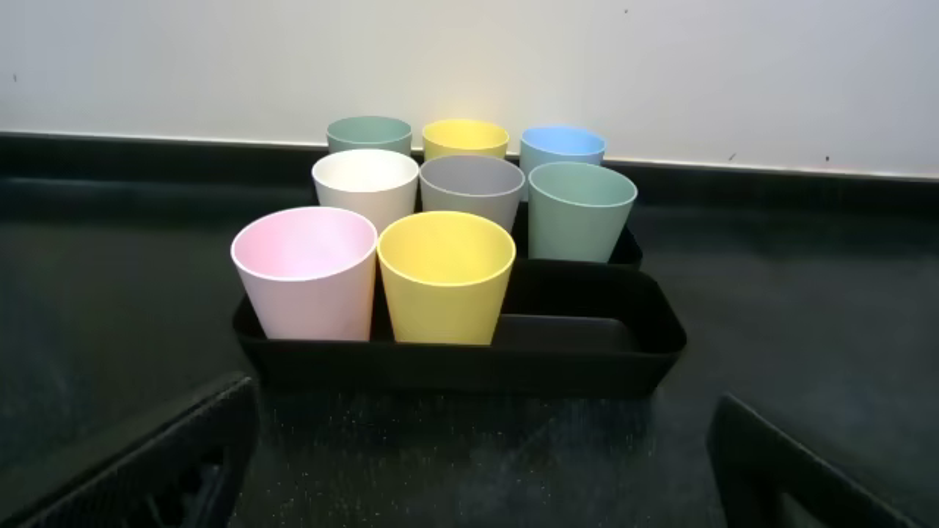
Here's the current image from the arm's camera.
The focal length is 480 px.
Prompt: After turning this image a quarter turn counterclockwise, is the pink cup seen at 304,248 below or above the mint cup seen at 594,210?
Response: below

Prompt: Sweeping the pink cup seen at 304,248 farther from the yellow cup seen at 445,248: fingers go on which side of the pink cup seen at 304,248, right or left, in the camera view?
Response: right

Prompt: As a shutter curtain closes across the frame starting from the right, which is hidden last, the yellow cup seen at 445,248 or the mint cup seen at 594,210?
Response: the yellow cup

